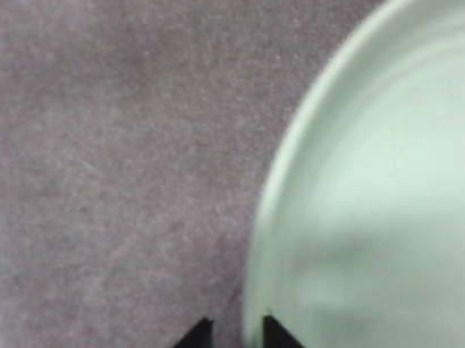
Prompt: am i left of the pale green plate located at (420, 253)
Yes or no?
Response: Yes

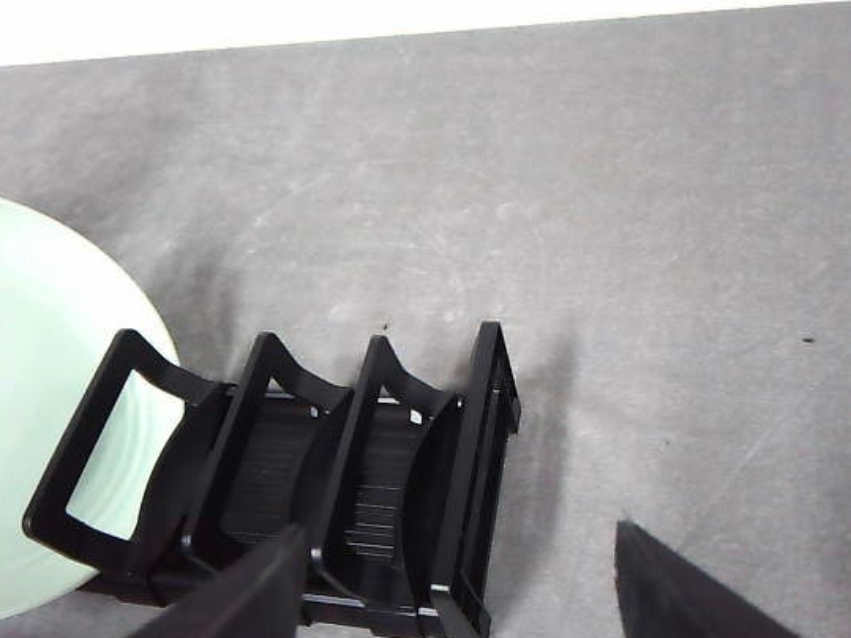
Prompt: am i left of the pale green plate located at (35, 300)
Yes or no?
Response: No

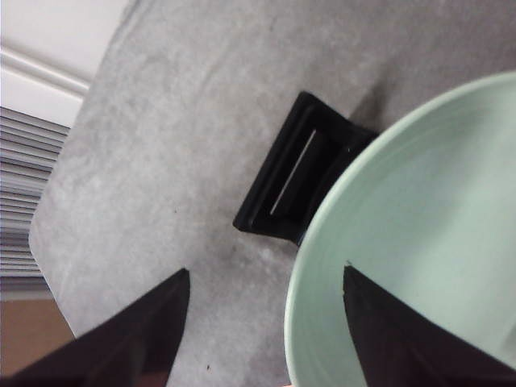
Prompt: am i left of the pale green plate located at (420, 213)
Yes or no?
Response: Yes

